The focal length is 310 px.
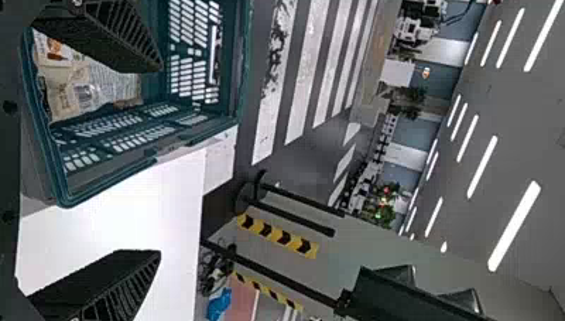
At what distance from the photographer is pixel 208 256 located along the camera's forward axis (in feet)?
8.359

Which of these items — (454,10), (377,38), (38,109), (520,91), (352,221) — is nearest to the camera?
(38,109)

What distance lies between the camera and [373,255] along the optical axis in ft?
8.982

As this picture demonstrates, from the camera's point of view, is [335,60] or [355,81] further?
[355,81]

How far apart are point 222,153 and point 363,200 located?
8422 mm

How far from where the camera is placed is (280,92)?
2889mm

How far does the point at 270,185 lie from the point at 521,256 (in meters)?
2.783

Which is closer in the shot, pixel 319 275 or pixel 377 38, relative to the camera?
pixel 319 275

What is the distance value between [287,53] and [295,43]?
6.81 inches

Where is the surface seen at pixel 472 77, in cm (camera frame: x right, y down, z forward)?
(617.6, -271.8, 1000.5)

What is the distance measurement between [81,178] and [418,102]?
15409mm

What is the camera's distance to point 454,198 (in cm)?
704.2

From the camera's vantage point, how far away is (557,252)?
8.958 ft

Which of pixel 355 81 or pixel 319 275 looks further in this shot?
pixel 355 81

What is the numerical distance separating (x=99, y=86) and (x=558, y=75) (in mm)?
5246

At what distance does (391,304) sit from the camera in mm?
1695

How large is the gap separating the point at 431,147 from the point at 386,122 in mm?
2382

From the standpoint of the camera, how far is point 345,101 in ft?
18.553

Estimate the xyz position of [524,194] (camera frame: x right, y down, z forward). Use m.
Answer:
(2.907, 0.407, 3.695)

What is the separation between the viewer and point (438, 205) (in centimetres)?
839.5

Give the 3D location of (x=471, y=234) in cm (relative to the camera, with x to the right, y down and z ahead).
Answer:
(313.5, 122.4, 511.3)

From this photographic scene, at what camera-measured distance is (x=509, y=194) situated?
4.149 metres

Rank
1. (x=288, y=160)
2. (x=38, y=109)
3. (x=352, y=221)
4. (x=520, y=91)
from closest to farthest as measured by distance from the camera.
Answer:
(x=38, y=109), (x=352, y=221), (x=288, y=160), (x=520, y=91)
